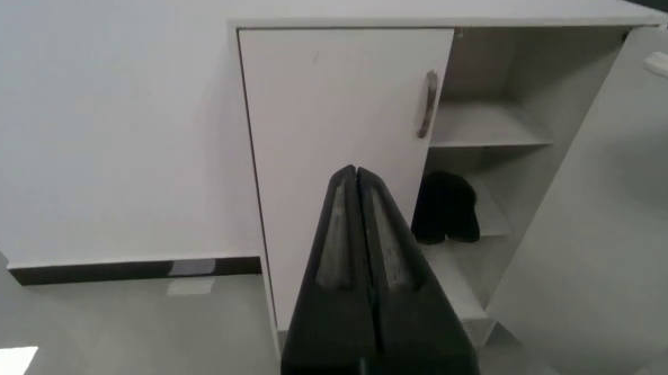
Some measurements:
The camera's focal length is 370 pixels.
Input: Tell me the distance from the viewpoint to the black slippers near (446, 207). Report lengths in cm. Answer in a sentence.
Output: Seen from the camera, the black slippers near (446, 207) lies at a depth of 67.7 cm.
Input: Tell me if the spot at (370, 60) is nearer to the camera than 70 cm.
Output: Yes
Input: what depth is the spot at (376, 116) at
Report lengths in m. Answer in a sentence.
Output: From where the picture was taken, the spot at (376, 116) is about 0.440 m away.
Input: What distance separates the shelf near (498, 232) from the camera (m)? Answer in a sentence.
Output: The range from the camera to the shelf near (498, 232) is 0.660 m.
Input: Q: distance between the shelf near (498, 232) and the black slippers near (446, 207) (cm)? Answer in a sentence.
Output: As the crow flies, the shelf near (498, 232) to the black slippers near (446, 207) is 10.0 cm.
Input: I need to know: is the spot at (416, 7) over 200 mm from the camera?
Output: Yes
